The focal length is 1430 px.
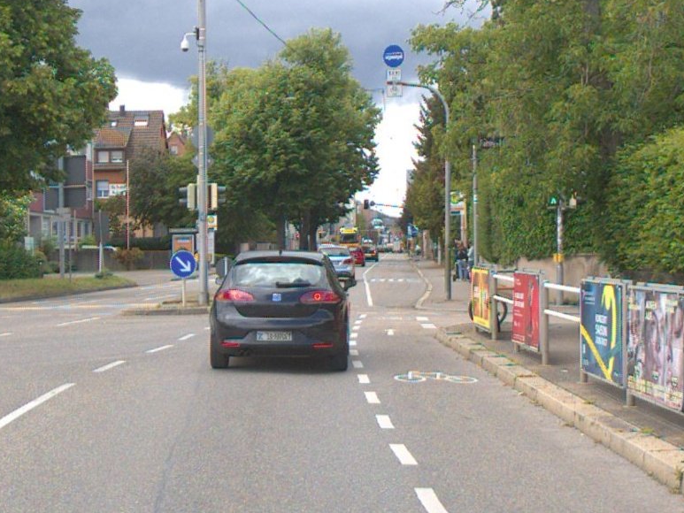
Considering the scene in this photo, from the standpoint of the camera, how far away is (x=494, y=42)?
74.6 feet

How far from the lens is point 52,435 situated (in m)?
11.3

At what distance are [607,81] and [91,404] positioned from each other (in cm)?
1266

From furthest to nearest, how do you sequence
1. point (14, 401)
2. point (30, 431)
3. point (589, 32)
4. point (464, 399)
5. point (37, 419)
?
point (589, 32) > point (464, 399) > point (14, 401) > point (37, 419) > point (30, 431)

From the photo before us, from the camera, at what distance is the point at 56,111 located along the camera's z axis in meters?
44.9

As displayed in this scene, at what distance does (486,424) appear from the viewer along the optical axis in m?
12.7

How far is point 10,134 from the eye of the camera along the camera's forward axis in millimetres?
45653

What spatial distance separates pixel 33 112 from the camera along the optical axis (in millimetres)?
44732

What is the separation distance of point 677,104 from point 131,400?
1219 centimetres

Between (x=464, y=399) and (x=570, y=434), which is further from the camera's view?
(x=464, y=399)

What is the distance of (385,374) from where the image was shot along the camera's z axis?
1713cm

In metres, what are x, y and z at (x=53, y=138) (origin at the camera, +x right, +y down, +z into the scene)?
(-10.75, -4.20, 52.75)

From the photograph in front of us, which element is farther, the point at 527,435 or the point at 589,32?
the point at 589,32

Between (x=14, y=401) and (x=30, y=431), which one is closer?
(x=30, y=431)

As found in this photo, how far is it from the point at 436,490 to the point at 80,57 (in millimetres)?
41974

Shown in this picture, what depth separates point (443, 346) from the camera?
22.0 metres

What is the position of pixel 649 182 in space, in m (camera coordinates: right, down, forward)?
(4.34, -0.99, 20.46)

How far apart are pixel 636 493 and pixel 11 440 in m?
4.79

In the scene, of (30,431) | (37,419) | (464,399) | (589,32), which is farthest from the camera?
(589,32)

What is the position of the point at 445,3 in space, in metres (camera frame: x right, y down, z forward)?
(1.93, -4.50, 26.72)

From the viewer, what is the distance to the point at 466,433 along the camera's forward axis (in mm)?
11897

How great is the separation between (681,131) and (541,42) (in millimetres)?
3684

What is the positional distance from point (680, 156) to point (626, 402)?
6612 mm
